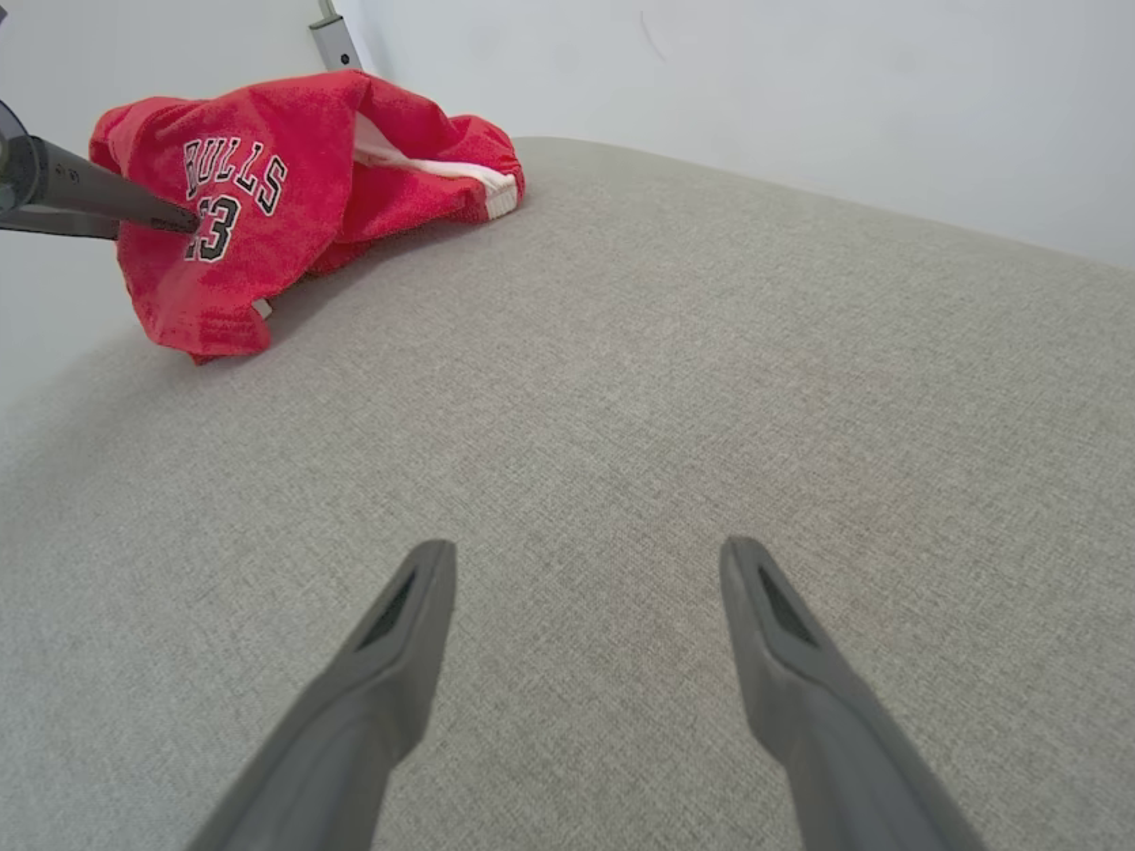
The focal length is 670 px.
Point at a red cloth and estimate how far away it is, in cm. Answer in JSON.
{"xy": [292, 205], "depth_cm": 30.5}
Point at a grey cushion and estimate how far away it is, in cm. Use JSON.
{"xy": [1103, 491], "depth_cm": 17.9}
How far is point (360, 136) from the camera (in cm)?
31.8
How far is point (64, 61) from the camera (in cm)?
67.1
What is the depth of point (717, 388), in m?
0.231
